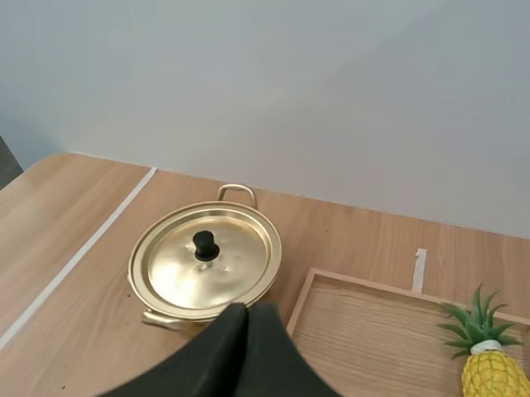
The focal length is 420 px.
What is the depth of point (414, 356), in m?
0.45
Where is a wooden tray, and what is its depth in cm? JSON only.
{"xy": [368, 336], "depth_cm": 46.5}
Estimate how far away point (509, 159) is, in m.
0.50
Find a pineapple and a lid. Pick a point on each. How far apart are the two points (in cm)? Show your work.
Pineapple: pixel (498, 394), depth ≈ 36.2 cm
Lid: pixel (208, 256), depth ≈ 46.6 cm
Gap across the image ≈ 29.4 cm
Depth gap = 46.6 − 36.2 = 10.4 cm
Distance = √(gap across the image² + depth gap²) = √(29.4² + 10.4²) = 31.2 cm
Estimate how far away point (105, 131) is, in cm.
69.0
